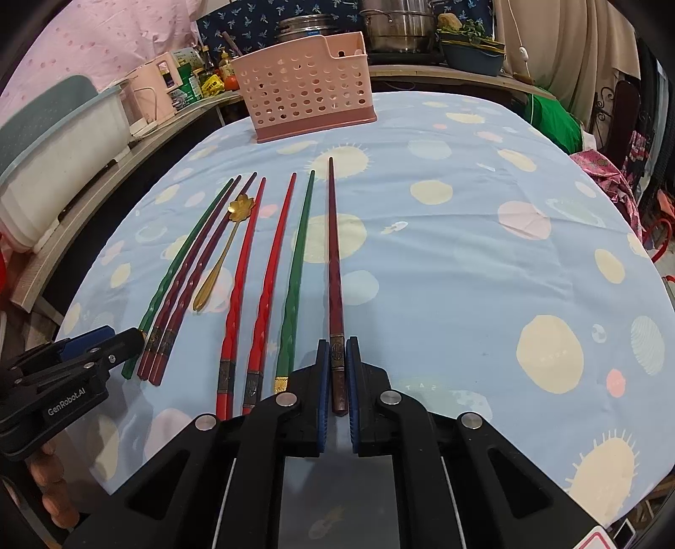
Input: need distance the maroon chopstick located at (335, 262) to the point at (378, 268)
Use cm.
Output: It comes to 2.8 cm.
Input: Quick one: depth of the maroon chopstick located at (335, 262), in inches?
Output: Roughly 6.5 in from the viewpoint.
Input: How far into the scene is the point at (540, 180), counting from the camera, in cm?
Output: Looks like 18.8 cm.
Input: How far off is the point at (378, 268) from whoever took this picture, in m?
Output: Estimated at 0.157 m.
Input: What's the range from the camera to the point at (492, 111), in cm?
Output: 33.5 cm or so.
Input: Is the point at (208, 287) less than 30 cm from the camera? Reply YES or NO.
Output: YES
